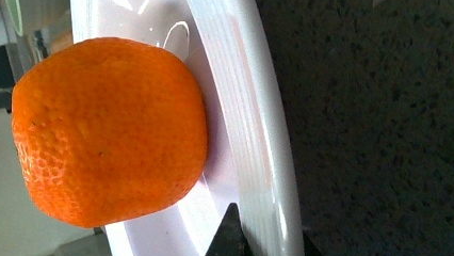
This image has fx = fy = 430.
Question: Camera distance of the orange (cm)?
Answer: ~13.1cm

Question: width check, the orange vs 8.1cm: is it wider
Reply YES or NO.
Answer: NO

